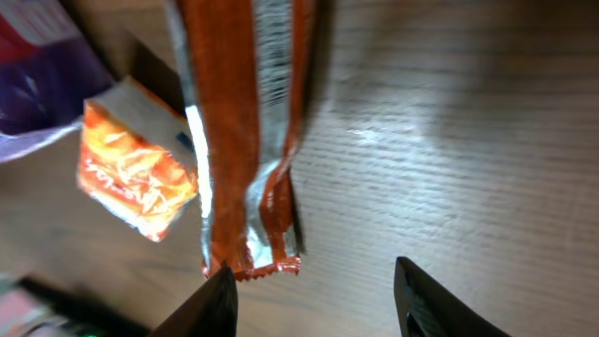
If the wrist camera were aimed at the long orange-red wrapper, which way should it pan to aim at the packet at column 138, row 166, right or left? Left.
If a person described the long orange-red wrapper as being to the left of the packet at column 138, row 166 here, did they get it right? No.
Using top-left origin pixel coordinates, which of the long orange-red wrapper or the packet at column 138, row 166 has the maximum vertical coordinate? The packet.
Which direction should the packet at column 138, row 166 be pushed, toward the camera or away from the camera, so it ends up the same distance from the lens as the long orange-red wrapper? Toward the camera.
